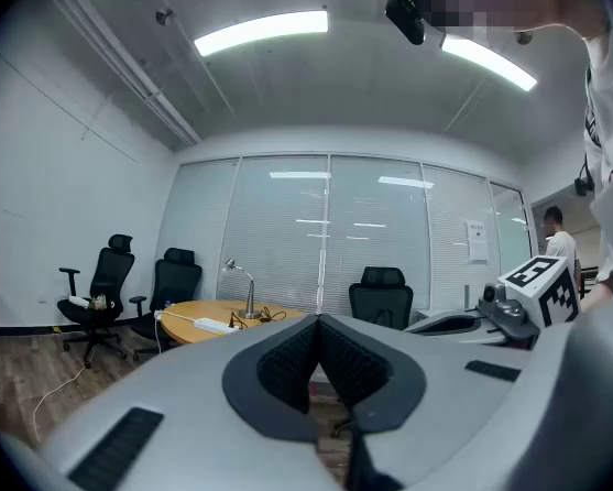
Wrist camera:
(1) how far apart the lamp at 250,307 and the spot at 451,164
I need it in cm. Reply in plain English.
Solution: The estimated distance from the spot at 451,164 to the lamp at 250,307 is 270.4 cm.
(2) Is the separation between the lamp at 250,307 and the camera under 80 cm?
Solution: No.
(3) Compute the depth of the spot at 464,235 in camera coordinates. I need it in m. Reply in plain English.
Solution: In this image, the depth of the spot at 464,235 is roughly 1.402 m.
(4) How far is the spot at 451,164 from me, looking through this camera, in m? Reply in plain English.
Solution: Looking through the camera, the spot at 451,164 is about 1.533 m away.
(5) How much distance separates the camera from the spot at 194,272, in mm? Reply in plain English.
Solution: The spot at 194,272 lies at roughly 1651 mm from the camera.
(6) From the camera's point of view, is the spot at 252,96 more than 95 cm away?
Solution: Yes.
